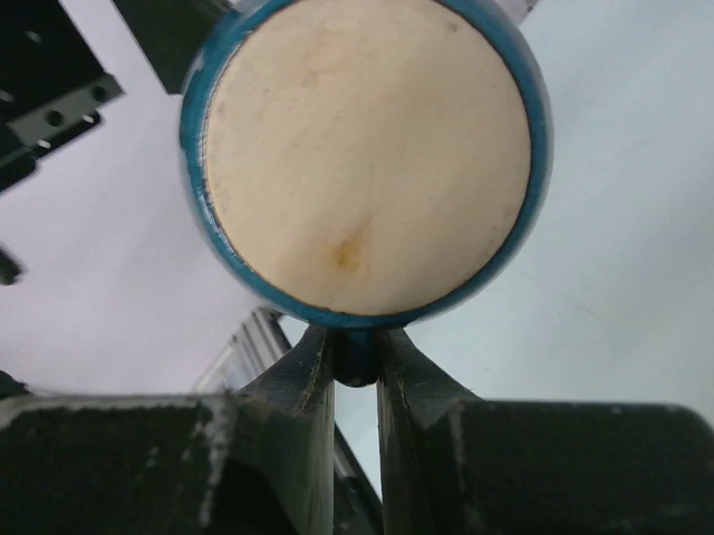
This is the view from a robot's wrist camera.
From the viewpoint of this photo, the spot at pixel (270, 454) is 5 cm away.
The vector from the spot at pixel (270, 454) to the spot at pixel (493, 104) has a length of 7 cm.
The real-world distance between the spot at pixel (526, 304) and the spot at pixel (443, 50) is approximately 44 cm.
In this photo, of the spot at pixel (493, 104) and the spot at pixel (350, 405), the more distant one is the spot at pixel (350, 405).
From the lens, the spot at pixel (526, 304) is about 48 cm away.
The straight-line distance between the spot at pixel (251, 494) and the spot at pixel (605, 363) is 44 cm.
